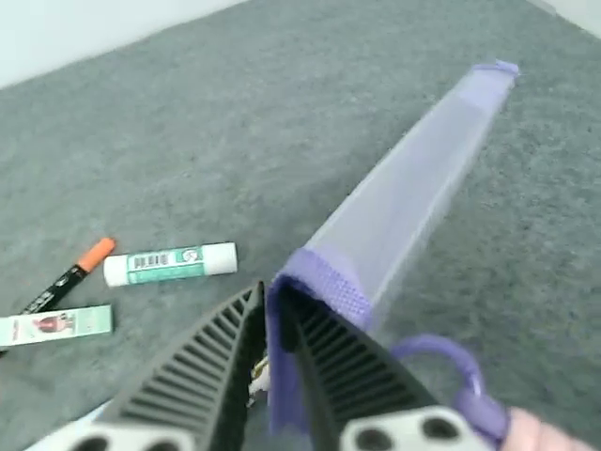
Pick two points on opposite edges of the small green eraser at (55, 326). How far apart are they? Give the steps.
Physical span ≈ 1.5 cm
Endpoints: (53, 311), (57, 338)
Apparent span = sqrt((57 - 53)^2 + (338 - 311)^2) = 27 px
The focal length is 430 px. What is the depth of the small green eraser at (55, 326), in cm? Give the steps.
Distance = focal length * physical span / apparent span = 430 * 1.5 / 27 = 23.9 cm
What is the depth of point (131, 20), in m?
0.319
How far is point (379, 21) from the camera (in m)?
0.356
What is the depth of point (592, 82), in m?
0.356
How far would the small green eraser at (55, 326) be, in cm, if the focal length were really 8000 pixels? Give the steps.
Distance = focal length * physical span / apparent span = 8000 * 1.5 / 27 = 444.4 cm
